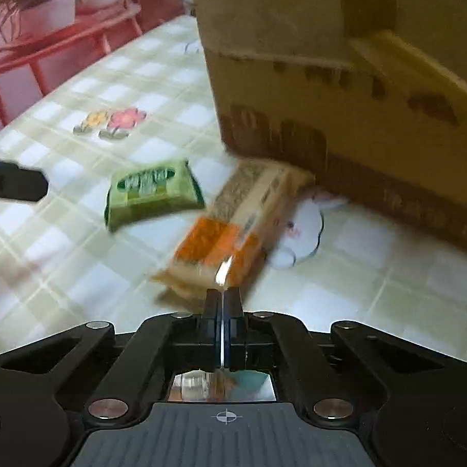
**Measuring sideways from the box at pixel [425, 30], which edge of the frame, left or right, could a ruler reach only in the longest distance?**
Left

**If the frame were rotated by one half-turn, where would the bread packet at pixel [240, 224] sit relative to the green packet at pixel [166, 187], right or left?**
Left

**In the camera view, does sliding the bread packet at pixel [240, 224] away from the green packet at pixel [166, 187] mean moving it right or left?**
Right

